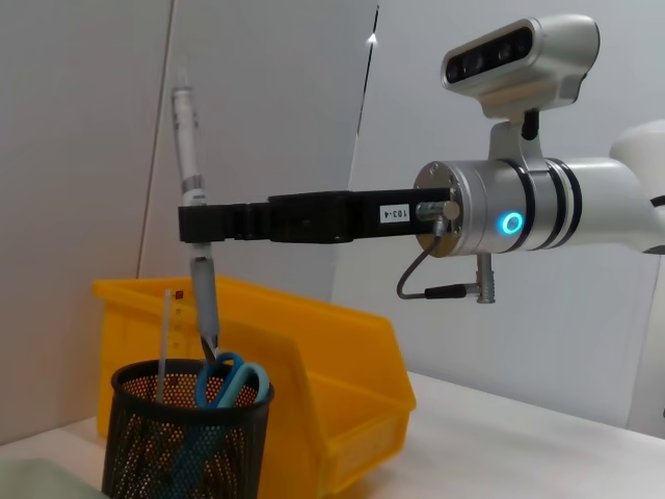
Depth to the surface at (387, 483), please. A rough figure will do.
The surface at (387, 483) sits about 19 inches away.
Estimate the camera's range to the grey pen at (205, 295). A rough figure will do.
Approximately 13 inches.
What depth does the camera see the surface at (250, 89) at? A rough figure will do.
25 inches from the camera.
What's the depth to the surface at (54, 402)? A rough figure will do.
Approximately 19 inches.
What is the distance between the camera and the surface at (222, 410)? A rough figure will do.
Roughly 12 inches.
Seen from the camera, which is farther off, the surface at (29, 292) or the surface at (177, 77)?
The surface at (177, 77), by depth.
